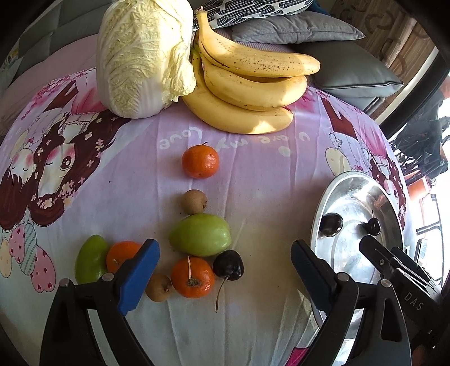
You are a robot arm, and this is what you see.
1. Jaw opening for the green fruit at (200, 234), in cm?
3.6 centimeters
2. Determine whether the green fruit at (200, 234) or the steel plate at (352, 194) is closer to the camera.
the green fruit
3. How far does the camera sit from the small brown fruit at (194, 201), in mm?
154 millimeters
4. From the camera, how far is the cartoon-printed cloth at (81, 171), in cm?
16.0 centimeters
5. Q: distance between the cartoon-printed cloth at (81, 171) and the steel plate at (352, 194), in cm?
37.3 centimeters
